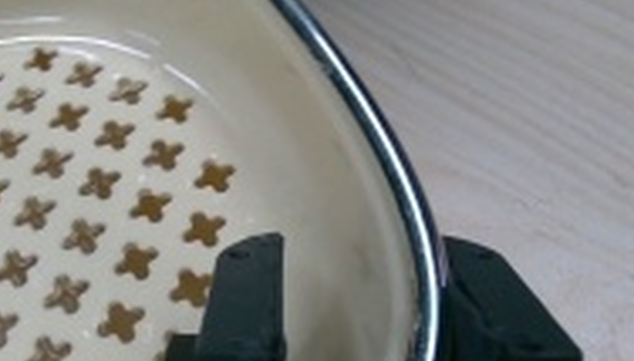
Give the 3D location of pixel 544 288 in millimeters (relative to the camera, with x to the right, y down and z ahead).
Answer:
(70, 34, 228)

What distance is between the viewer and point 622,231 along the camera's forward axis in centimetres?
23.9

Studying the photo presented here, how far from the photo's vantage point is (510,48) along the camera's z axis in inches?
11.36

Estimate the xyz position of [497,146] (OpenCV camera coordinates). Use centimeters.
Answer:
(6.3, -1.1, 26.2)

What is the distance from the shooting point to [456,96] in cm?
27.6

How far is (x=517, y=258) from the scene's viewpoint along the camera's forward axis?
23.5 cm

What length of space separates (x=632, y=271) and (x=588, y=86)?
0.078 m

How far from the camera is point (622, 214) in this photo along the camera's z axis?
243 mm

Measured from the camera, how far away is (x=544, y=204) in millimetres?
247

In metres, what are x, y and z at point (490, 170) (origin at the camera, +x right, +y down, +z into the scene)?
(0.059, -0.003, 0.256)

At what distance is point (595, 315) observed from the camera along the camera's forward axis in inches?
8.74

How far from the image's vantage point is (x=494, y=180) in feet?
0.831

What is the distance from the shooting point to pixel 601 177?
0.251 metres
